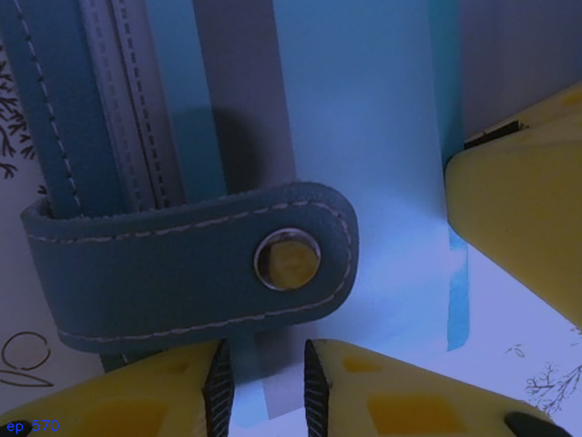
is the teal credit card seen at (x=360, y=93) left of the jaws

No.

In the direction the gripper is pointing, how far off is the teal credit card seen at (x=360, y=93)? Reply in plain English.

Estimated 1.5 centimeters.

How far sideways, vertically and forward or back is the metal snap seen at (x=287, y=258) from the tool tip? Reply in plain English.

Travel 0.2 centimeters to the right, 2.9 centimeters up and 0.9 centimeters back.

